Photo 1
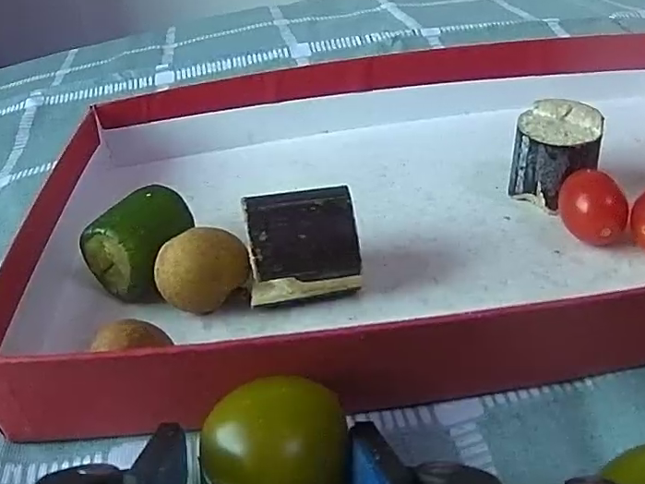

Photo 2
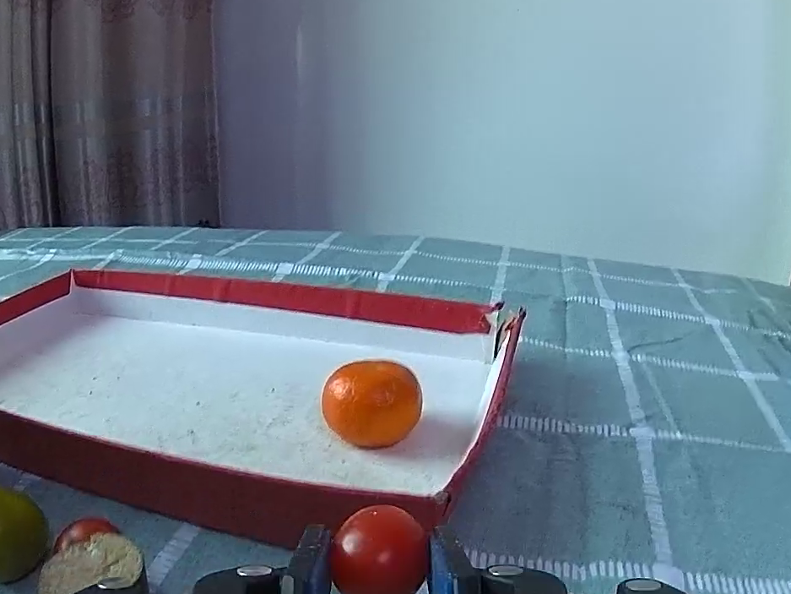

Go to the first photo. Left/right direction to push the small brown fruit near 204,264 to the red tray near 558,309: right.
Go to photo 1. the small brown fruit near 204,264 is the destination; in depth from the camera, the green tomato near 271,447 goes farther
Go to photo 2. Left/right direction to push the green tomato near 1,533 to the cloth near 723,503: right.
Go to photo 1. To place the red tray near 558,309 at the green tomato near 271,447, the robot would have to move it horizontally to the left in the image.
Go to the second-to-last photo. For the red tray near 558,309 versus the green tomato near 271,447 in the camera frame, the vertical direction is up.
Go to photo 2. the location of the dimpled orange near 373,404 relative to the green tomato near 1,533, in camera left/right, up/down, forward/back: 128 millimetres right, 44 millimetres up and 86 millimetres forward
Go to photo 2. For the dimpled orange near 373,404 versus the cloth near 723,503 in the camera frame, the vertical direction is up.
